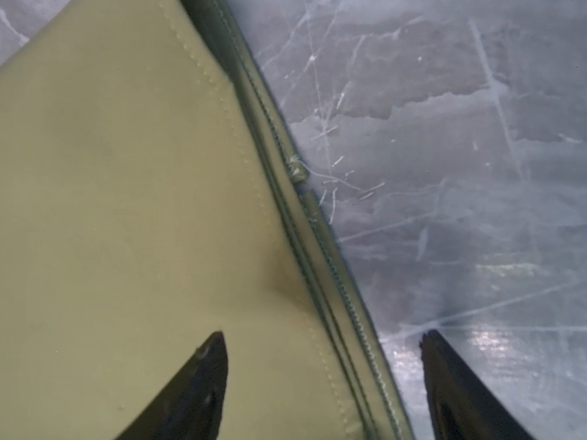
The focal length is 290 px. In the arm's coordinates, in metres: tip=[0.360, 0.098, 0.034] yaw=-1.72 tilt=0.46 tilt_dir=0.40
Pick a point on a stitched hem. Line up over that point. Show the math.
Stitched hem: at (314, 243)
Going straight down, the gripper lands at: (333, 315)
Error right in the image ≈ -0.007 m
Error up in the image ≈ 0.026 m
Image right, in the arm's axes = (cos(yaw), sin(yaw)) = (cos(-1.72), sin(-1.72)) = (-0.149, -0.989)
Image up, in the arm's axes = (-sin(yaw), cos(yaw)) = (0.989, -0.149)
Move = error right × image right + error up × image up = -0.007 × (-0.149, -0.989) + 0.026 × (0.989, -0.149) = (0.027, 0.003) m
Target = tip + move = (0.360, 0.098) + (0.027, 0.003) = (0.387, 0.101) m
Length of the move = √(0.027² + 0.003²) = 0.027 m
Already lined up (within 0.02 m)? 0.027 ≥ 0.02, so no
